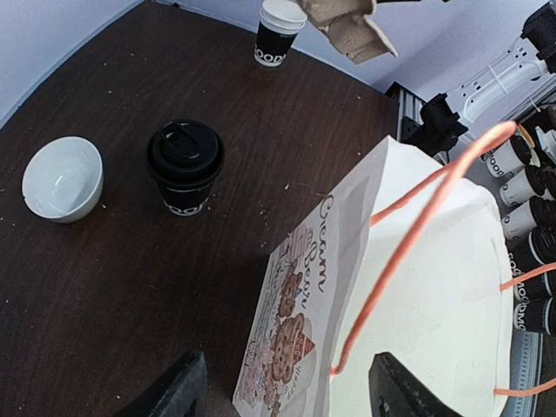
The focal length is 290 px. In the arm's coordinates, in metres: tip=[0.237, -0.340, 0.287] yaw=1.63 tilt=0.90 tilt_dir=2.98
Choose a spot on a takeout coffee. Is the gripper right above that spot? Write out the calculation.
Takeout coffee: pixel (185, 165)
Where the gripper would land: (228, 351)
Offset right in the image ≈ -0.068 m
Offset up in the image ≈ 0.176 m
Image right, in the arm's axes = (cos(yaw), sin(yaw)) = (cos(1.63), sin(1.63)) = (-0.059, 0.998)
Image up, in the arm's axes = (-sin(yaw), cos(yaw)) = (-0.998, -0.059)
Move = offset right × image right + offset up × image up = -0.068 × (-0.059, 0.998) + 0.176 × (-0.998, -0.059) = (-0.172, -0.078) m
Goal = tip + move = (0.237, -0.340) + (-0.172, -0.078) = (0.065, -0.418) m
Length of the move = √((-0.172)² + (-0.078)²) = 0.189 m
Lined up (within 0.02 m)? 0.189 ≥ 0.02, so no
